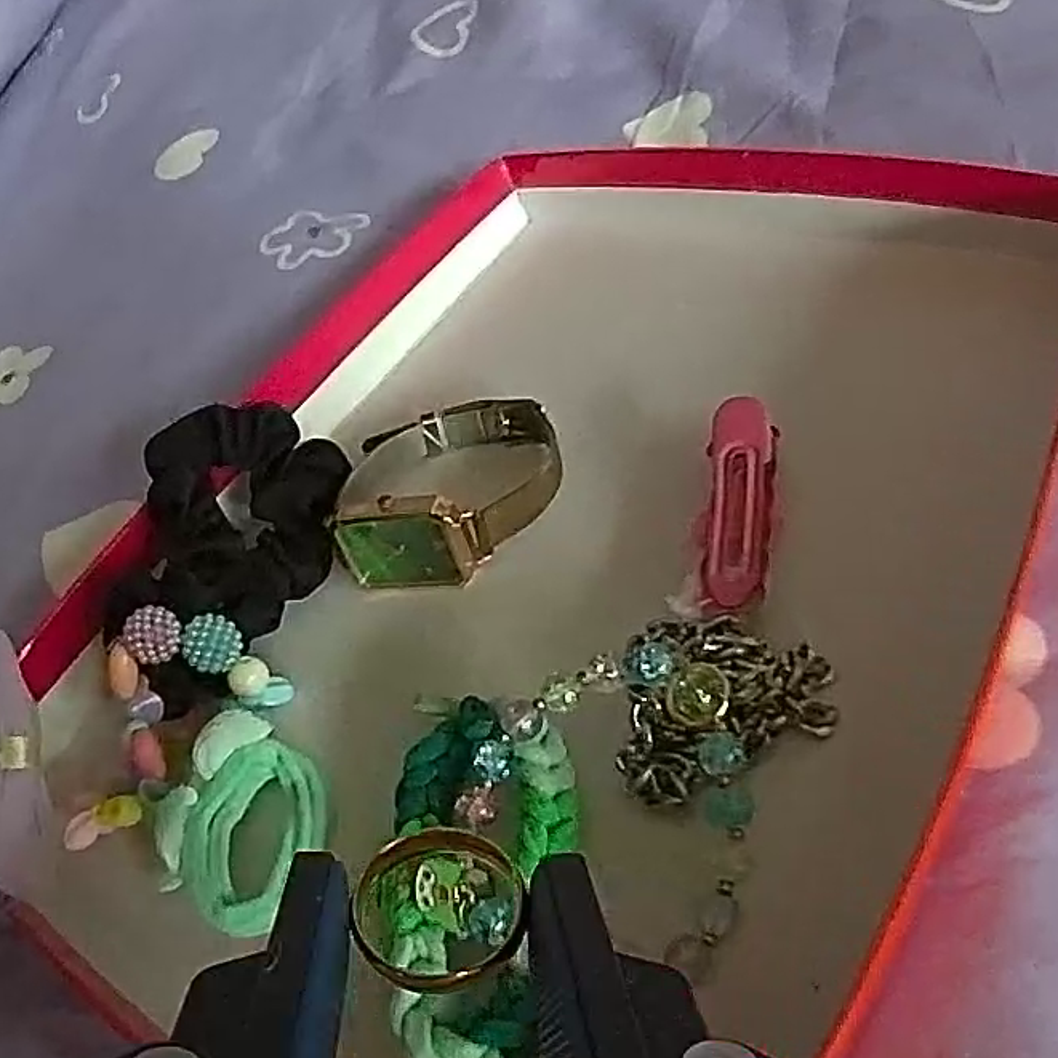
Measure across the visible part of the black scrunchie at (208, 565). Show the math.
True size: about 5.0 cm
Edges: (149, 511), (333, 558)
Size in pixels = sqrt((333 - 149)^2 + (558 - 511)^2) = 190 px
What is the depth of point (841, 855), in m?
0.155
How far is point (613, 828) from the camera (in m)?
0.176
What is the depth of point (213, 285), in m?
0.363
